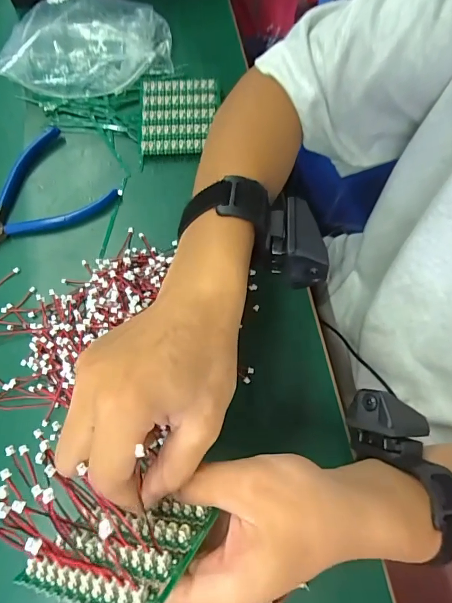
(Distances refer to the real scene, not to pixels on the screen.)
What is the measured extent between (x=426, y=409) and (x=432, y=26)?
324 mm

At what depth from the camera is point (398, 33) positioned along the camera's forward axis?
0.23 meters

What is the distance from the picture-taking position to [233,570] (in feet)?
0.59

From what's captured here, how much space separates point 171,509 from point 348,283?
0.33m

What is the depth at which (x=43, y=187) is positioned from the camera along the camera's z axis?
0.36m

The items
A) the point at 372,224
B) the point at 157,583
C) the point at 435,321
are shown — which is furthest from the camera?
the point at 372,224

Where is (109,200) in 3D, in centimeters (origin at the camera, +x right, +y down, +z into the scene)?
(-11.3, -9.8, 35.3)

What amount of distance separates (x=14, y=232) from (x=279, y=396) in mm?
287

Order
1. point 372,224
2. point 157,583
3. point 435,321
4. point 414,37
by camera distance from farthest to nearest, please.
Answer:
point 372,224 → point 435,321 → point 414,37 → point 157,583

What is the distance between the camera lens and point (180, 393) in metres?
0.18

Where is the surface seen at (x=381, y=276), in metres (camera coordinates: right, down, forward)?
(0.159, -0.027, 0.396)

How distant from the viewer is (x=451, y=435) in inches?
14.68

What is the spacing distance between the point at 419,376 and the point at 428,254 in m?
0.14

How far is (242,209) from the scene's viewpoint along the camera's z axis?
23.2 cm

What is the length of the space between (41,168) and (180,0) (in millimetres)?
325

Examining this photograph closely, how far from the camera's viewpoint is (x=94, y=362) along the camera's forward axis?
17.9 cm

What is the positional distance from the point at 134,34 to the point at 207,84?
94mm

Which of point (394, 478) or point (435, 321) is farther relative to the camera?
point (435, 321)

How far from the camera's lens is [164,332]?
7.43 inches

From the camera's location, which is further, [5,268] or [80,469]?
[5,268]

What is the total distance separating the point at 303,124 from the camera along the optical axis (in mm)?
292

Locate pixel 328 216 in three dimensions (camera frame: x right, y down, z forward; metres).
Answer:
(0.192, -0.161, 0.714)
